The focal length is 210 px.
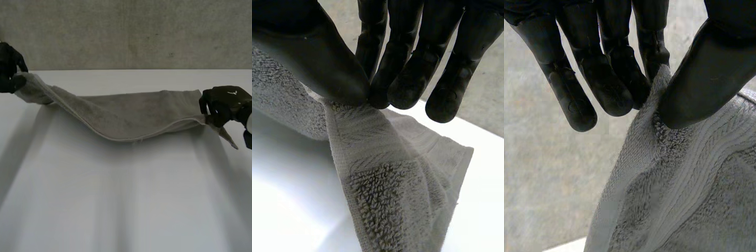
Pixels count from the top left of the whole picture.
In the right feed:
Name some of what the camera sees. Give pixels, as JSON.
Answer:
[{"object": "towel", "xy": [711, 199]}]

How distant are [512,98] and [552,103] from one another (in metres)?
0.10

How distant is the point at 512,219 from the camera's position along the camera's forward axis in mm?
556

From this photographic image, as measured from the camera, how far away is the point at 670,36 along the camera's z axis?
0.69m

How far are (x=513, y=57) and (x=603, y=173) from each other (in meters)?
0.41

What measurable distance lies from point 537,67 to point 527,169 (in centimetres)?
28.5

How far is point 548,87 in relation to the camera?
0.61 metres

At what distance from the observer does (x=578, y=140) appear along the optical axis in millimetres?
615

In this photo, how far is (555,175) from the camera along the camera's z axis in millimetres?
592

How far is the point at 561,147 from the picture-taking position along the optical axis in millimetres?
602

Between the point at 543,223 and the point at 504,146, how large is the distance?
235mm

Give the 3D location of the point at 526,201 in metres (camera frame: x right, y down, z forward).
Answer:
(-0.277, 0.205, 0.568)

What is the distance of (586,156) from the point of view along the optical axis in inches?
24.29

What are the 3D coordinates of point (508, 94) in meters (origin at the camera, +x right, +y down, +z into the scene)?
(-0.331, -0.085, 0.579)

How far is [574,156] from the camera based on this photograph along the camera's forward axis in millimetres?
608
